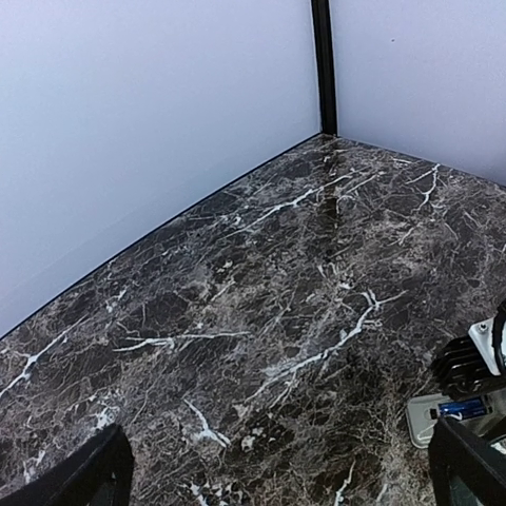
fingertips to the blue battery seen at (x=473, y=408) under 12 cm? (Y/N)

N

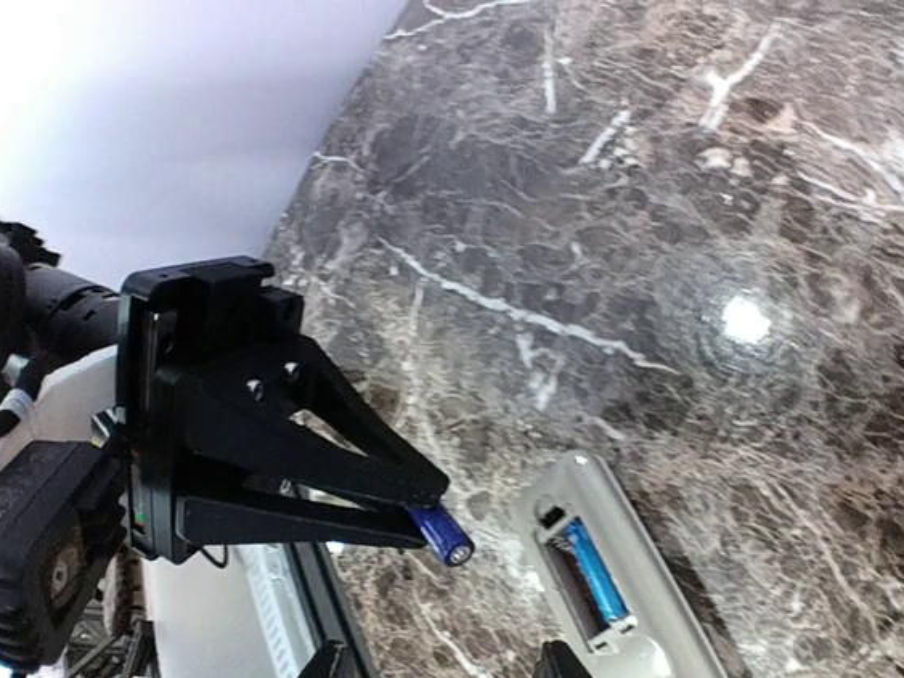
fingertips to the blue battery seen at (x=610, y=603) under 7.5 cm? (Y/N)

N

